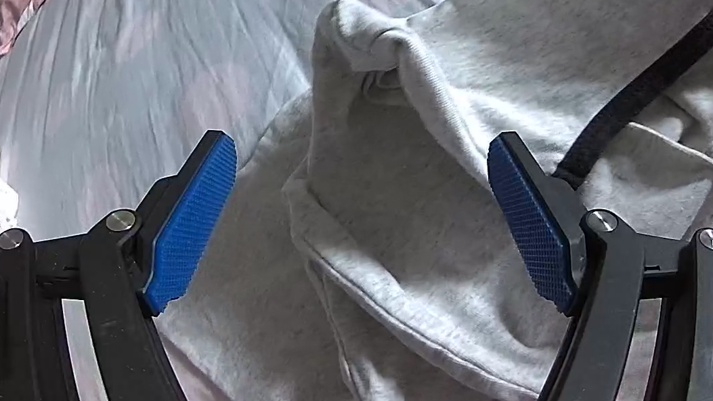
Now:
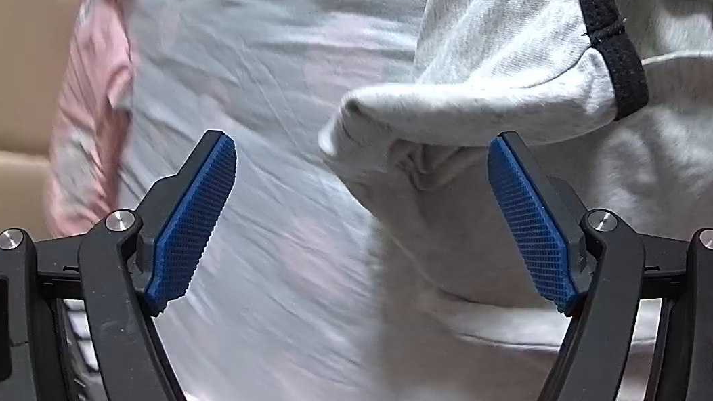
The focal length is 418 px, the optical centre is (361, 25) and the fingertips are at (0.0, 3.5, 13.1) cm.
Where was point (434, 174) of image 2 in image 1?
[386, 91]
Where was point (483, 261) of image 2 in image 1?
[367, 191]
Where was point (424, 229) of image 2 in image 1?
[341, 129]
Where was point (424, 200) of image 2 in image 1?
[359, 107]
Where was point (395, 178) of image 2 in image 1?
[354, 77]
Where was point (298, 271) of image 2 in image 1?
[192, 104]
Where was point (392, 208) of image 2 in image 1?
[329, 98]
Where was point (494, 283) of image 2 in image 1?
[360, 217]
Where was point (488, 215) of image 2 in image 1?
[401, 155]
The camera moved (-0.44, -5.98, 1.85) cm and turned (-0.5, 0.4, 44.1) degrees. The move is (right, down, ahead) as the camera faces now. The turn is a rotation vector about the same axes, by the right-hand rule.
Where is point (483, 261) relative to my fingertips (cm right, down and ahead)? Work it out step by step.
Same point in image 1: (367, 191)
Lens distortion: too large to triangulate
Estimated depth ≈ 17.0 cm
Right of the camera ≈ 5.8 cm
Down from the camera ≈ 11.2 cm
From the fingertips = (right, down, depth) - fingertips = (5.8, 11.2, 17.0) - (0.0, 3.5, 13.1) = (5.8, 7.7, 3.9) cm
If I closed now, would that point be between the fingertips? no
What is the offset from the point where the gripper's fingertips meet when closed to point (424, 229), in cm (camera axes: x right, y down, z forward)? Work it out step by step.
Same point in image 1: (341, 129)
Lens distortion: too large to triangulate
Estimated depth ≈ 19.2 cm
Right of the camera ≈ 3.2 cm
Down from the camera ≈ 10.3 cm
From the fingertips = (right, down, depth) - fingertips = (3.2, 10.3, 19.2) - (0.0, 3.5, 13.1) = (3.2, 6.8, 6.1) cm
If I closed now, would that point be between the fingertips? no
